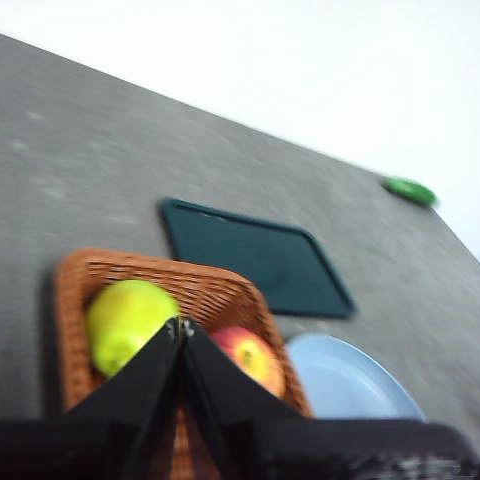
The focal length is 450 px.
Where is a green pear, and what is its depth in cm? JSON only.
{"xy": [125, 318], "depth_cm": 31.2}
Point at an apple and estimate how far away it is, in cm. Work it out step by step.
Pixel: (252, 358)
Edges: (224, 330), (284, 383)
Size in the image = sqrt((284 - 224)**2 + (383 - 330)**2) = 80 px
Real size ~ 6.0 cm
Distance from the camera = focal length * real size / size in the image = 450 * 6.0 / 80 = 33.8 cm
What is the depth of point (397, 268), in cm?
77.1
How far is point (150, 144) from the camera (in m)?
0.66
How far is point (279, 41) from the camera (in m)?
0.78
